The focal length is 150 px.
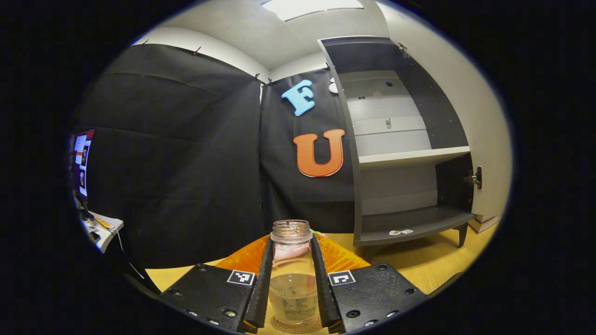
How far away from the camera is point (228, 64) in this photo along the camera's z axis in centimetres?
74.0

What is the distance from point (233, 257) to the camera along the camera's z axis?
8.9 cm

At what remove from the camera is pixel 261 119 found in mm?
955

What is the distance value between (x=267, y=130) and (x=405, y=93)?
2.717 feet

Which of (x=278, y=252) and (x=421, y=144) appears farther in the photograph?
(x=421, y=144)

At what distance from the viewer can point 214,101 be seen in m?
0.713

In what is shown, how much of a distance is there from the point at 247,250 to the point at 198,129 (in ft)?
2.612

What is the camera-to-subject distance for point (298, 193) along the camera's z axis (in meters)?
0.790

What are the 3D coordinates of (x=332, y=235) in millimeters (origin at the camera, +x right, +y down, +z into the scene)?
(170, 366, 629)

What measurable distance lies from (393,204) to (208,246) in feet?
2.947

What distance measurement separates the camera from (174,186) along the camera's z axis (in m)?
0.542

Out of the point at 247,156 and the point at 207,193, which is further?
the point at 247,156

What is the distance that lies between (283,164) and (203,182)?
458 mm

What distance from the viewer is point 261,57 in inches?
55.66

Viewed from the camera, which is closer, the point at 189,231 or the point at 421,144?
the point at 421,144

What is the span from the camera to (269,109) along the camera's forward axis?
37.55 inches

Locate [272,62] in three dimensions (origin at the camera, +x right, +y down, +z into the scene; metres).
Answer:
(-0.319, -1.611, 1.499)

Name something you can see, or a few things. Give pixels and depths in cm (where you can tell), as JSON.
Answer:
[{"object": "clear bottle", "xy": [292, 279]}, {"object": "dark cabinet", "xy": [409, 158], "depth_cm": 24.3}, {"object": "small white stand", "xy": [115, 224]}, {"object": "round coaster", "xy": [298, 327]}, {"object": "screen", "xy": [81, 163]}]
